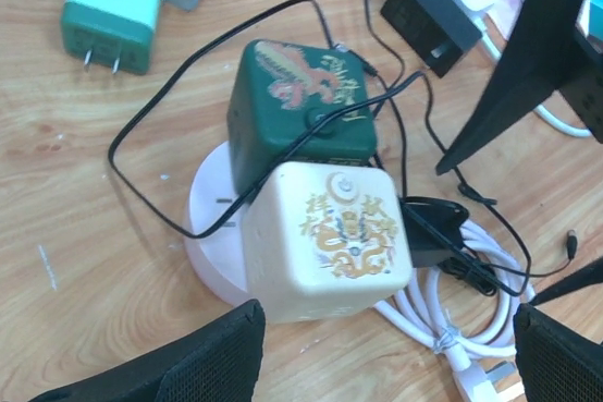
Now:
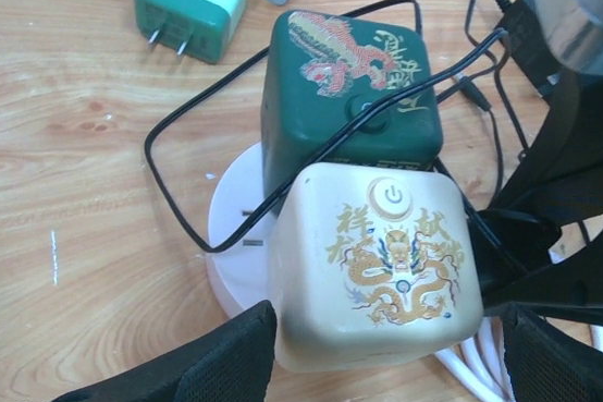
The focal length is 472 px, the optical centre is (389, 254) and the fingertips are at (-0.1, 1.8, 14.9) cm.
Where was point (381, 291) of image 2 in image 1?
[340, 255]
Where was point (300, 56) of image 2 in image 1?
[266, 78]
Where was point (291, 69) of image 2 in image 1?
[260, 88]
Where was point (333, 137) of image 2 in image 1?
[296, 141]
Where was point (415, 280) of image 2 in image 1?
[363, 247]
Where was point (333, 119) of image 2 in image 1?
[295, 127]
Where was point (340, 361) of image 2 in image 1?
[312, 306]
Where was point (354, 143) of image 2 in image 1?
[311, 145]
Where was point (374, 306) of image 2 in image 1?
[336, 266]
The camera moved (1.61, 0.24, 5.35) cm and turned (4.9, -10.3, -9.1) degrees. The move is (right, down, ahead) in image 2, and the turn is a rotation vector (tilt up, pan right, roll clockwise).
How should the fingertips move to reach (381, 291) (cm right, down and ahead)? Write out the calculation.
Same point in image 1: (340, 255)
Lens distortion: small
With the camera's turn undone = (340, 255) rotated by (-4.9, 10.3, 9.1) degrees = (422, 294)
Disparity in x = 422 - 381 = 41 px
Pixels from centre = 422 - 389 = 33 px
Depth = (focal length · move right - pixels from centre · move ahead) / disparity = (472 · 1.61 - 33 · 5.35) / 41 = (759.92 - 176.55) / 41 = 583.37 / 41 = 14.2 cm
Right of the camera = (x - centre x) · depth / focal length = (381 - 389) · 14.2 / 472 = -0.2 cm
Down from the camera = (y - centre y) · depth / focal length = (291 - 254) · 14.2 / 472 = 1.1 cm
Offset = (right, down, depth) - fingertips = (-0.2, 1.1, 14.2) - (-0.1, 1.8, 14.9) = (-0.1, -0.7, -0.7) cm
Between the fingers? maybe
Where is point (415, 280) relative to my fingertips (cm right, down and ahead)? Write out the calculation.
Same point in image 1: (363, 247)
Lens distortion: small
With the camera's turn undone = (363, 247) rotated by (-4.9, 10.3, 9.1) degrees = (446, 290)
Disparity in x = 446 - 415 = 31 px
Pixels from centre = 446 - 389 = 57 px
Depth = (focal length · move right - pixels from centre · move ahead) / disparity = (472 · 1.61 - 57 · 5.35) / 31 = (759.92 - 304.95) / 31 = 454.97 / 31 = 14.7 cm
Right of the camera = (x - centre x) · depth / focal length = (415 - 389) · 14.7 / 472 = 0.8 cm
Down from the camera = (y - centre y) · depth / focal length = (280 - 254) · 14.7 / 472 = 0.8 cm
Offset = (right, down, depth) - fingertips = (0.8, 0.8, 14.7) - (-0.1, 1.8, 14.9) = (0.9, -1.0, -0.2) cm
Between the fingers? maybe
